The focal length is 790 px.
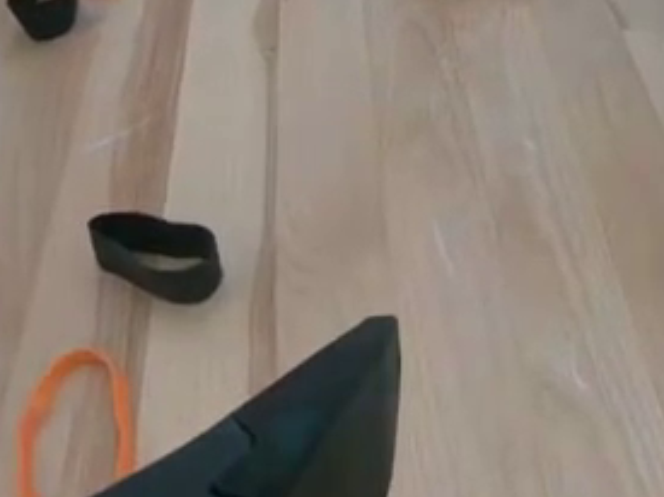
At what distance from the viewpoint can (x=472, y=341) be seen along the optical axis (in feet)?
0.983

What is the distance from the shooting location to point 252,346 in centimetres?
30.8

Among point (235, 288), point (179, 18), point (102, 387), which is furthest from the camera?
point (179, 18)

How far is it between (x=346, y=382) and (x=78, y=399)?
239 mm

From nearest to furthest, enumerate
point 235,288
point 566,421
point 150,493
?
point 150,493
point 566,421
point 235,288

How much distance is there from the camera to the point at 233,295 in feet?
1.060

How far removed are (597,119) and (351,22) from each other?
0.479 ft

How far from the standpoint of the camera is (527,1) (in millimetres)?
433

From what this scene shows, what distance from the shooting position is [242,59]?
41.5cm

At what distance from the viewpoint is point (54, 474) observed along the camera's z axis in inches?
11.22

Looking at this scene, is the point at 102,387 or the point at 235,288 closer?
the point at 102,387

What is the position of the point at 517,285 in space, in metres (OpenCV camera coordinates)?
(0.076, 0.015, 0.313)

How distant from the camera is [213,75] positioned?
40.8cm

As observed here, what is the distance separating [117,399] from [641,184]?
23.4 cm

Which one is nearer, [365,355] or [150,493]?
[150,493]

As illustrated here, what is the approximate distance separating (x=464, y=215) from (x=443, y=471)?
0.379 ft

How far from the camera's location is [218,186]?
1.182ft

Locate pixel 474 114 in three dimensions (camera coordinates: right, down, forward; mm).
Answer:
(70, -66, 377)

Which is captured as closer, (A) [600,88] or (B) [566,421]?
(B) [566,421]

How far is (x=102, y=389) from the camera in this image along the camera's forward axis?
30.3 cm

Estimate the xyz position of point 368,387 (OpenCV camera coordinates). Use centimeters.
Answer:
(0.4, 1.5, 8.4)

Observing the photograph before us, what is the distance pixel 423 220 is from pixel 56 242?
15.1 centimetres

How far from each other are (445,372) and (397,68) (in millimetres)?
177
